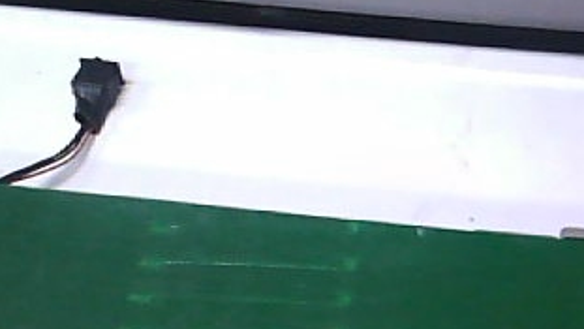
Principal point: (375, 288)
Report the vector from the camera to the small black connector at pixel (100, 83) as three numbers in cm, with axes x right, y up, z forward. (-13.9, 10.4, 47.1)
